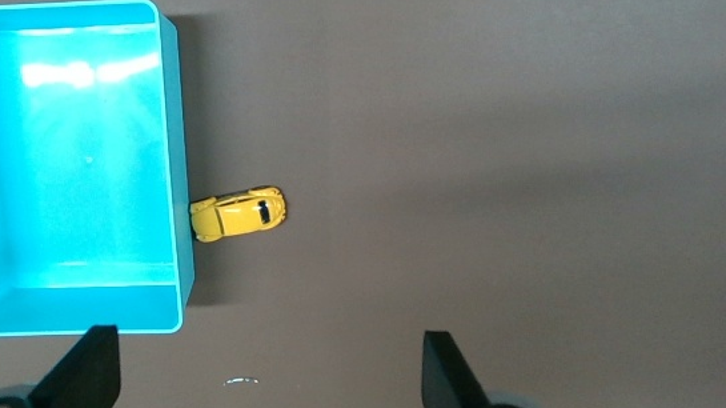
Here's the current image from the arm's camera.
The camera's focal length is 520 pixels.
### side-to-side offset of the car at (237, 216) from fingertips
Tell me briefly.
Around 6.2 centimetres to the left.

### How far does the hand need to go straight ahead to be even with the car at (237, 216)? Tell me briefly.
39.8 centimetres from the fingertips.

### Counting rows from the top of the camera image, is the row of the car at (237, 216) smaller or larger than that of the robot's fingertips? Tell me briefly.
The row number is smaller for the car at (237, 216).

